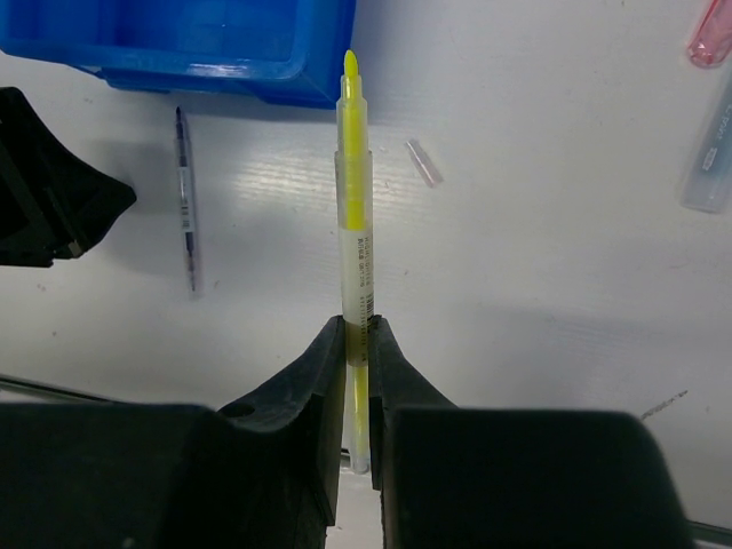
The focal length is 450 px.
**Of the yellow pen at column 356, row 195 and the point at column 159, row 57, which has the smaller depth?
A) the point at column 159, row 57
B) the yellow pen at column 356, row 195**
B

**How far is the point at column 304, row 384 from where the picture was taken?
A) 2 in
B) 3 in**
B

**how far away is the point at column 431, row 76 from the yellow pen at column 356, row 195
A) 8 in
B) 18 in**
A

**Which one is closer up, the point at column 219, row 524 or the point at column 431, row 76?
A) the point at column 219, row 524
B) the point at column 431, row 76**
A

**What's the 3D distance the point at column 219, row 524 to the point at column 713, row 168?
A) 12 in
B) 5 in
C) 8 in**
A

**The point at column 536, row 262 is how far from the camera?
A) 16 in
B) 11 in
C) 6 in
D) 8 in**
B

